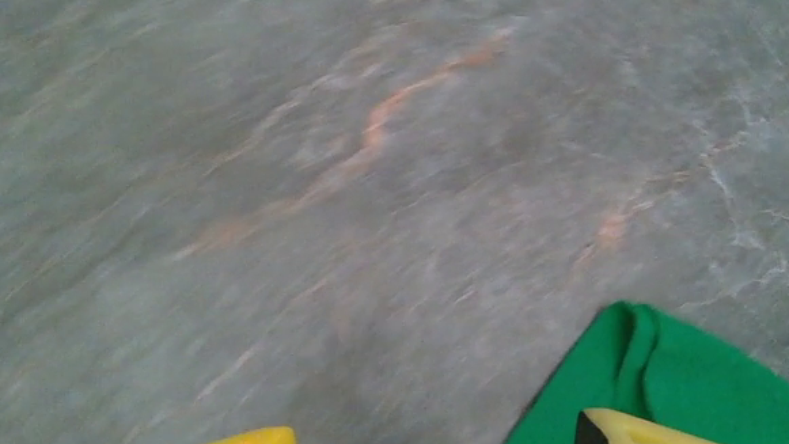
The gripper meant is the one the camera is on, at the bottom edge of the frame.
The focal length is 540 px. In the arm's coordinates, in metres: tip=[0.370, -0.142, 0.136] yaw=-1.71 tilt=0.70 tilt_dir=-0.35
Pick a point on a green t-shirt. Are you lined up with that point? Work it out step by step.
Green t-shirt: pixel (679, 389)
Spot straight below the gripper: (384, 397)
Offset right in the picture: about 0.120 m
Offset up in the picture: about 0.002 m
Picture right, in the arm's axes = (cos(yaw), sin(yaw)) = (cos(-1.71), sin(-1.71)) = (-0.139, -0.990)
Picture up, in the arm's axes = (-sin(yaw), cos(yaw)) = (0.990, -0.139)
Move = offset right * picture right + offset up * picture up = 0.120 * (-0.139, -0.990) + 0.002 * (0.990, -0.139) = (-0.015, -0.119) m
New position = tip + move = (0.370, -0.142) + (-0.015, -0.119) = (0.355, -0.261) m
Length of the move = sqrt((-0.015)^2 + (-0.119)^2) = 0.120 m
Lined up (within 0.02 m)? 0.120 >= 0.02, so no
